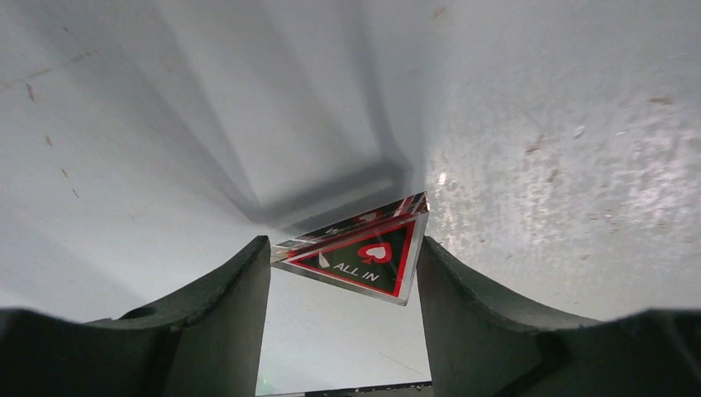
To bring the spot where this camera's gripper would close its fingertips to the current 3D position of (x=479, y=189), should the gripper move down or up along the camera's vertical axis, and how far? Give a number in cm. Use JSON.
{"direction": "up", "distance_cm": 2.1}

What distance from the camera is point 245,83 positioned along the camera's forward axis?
0.105 metres

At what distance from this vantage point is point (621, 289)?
18.8 centimetres

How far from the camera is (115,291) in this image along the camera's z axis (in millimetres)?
199

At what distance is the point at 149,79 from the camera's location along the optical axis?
10.5 centimetres

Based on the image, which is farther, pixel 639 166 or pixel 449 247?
pixel 449 247

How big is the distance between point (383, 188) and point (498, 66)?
5.8cm

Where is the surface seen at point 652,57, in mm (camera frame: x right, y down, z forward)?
(83, -39, 98)

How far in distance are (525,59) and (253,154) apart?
3.56 inches

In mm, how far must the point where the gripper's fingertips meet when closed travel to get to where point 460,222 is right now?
49

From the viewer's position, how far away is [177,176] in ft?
0.437

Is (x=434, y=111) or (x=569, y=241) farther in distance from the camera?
(x=569, y=241)

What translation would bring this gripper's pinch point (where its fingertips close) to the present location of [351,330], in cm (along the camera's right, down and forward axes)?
(0.2, 6.7, 8.1)

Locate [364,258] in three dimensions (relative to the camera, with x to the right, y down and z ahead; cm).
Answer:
(0.5, 2.5, 15.0)

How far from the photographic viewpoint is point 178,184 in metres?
0.137

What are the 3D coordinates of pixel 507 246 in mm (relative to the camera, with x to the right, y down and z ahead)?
(71, 22, 162)

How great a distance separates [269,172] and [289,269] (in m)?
0.047

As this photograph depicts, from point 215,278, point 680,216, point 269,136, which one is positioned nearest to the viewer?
point 215,278

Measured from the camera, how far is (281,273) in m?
0.182

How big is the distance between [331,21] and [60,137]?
102 mm

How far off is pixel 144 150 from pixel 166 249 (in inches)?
2.43

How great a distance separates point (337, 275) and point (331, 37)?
0.098 meters

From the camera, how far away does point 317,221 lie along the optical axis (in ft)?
0.496

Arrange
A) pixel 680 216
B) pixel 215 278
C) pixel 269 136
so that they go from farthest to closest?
pixel 680 216, pixel 269 136, pixel 215 278

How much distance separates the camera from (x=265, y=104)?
11.1 cm

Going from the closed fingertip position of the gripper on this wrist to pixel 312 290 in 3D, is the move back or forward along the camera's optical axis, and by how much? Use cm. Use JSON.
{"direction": "forward", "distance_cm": 4.4}

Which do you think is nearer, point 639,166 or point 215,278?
point 215,278
